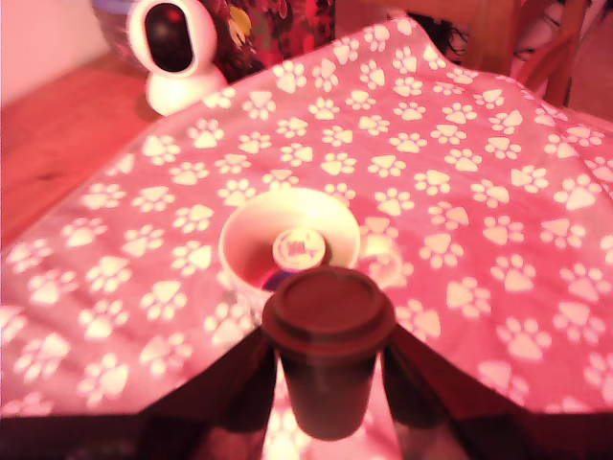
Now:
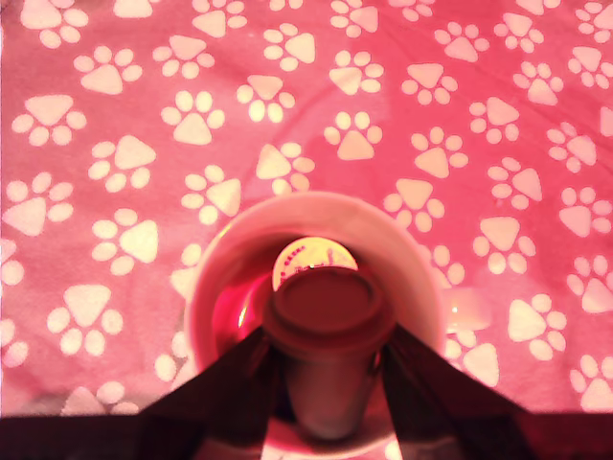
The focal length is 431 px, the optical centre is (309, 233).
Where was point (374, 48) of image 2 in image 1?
[349, 150]
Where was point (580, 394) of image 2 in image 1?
[507, 342]
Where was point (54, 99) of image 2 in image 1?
[157, 188]
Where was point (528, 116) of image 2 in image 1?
[456, 178]
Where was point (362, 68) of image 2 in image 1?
[342, 161]
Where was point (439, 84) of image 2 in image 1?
[393, 165]
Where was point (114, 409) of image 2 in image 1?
[177, 348]
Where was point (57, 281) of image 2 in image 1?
[149, 279]
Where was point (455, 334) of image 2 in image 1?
[407, 305]
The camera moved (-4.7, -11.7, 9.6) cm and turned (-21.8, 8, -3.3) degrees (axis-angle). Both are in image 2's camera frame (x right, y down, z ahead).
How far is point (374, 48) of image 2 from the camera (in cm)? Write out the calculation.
In image 1: (349, 150)
Lens distortion: small
Corrected for the turn = (349, 150) rotated by (21.8, -8, 3.3) degrees = (300, -42)
Parallax in y = -42 − 48 = -90 px
Pixels from centre = -42 − 233 = -275 px
Depth = (focal length × move down − pixels from centre × move ahead) / parallax = (431 × (-11.7) − (-275) × 9.6) / (-90) = (-5042.7 − (-2640)) / (-90) = -2402.7 / (-90) = 26.7 cm
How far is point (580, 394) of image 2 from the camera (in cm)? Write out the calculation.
In image 1: (507, 342)
Lens distortion: small
Corrected for the turn = (507, 342) rotated by (21.8, -8, 3.3) degrees = (432, 183)
Parallax in y = 183 − 394 = -211 px
Pixels from centre = 183 − 233 = -50 px
Depth = (focal length × move down − pixels from centre × move ahead) / parallax = (431 × (-11.7) − (-50) × 9.6) / (-211) = (-5042.7 − (-480)) / (-211) = -4562.7 / (-211) = 21.6 cm
